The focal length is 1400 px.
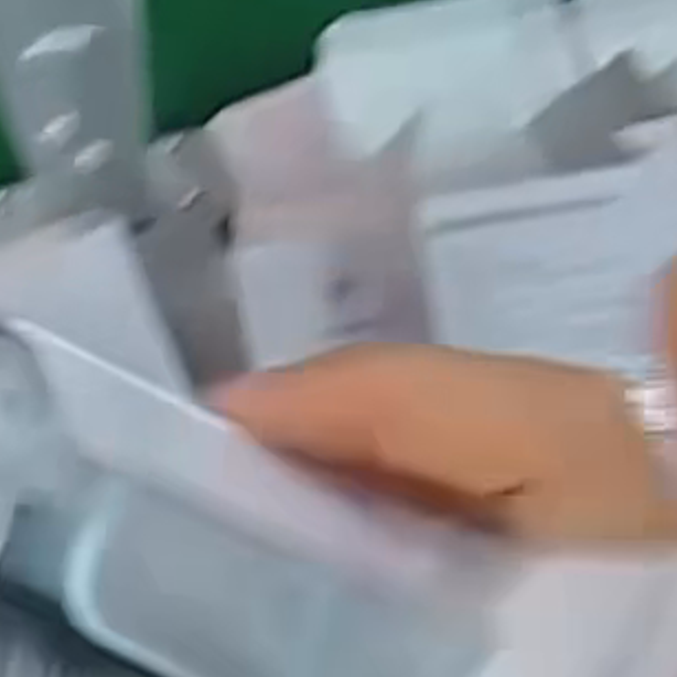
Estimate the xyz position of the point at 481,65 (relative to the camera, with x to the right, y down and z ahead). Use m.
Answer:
(0.050, -0.095, 0.487)

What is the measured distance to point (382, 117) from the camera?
484mm

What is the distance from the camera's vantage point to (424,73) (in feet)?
1.58

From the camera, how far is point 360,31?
19.10 inches

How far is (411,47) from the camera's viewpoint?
482 millimetres

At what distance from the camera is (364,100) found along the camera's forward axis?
1.591 feet

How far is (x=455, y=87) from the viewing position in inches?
19.02

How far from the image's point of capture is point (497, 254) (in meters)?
0.40

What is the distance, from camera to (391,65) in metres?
0.48

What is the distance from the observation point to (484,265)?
404 mm
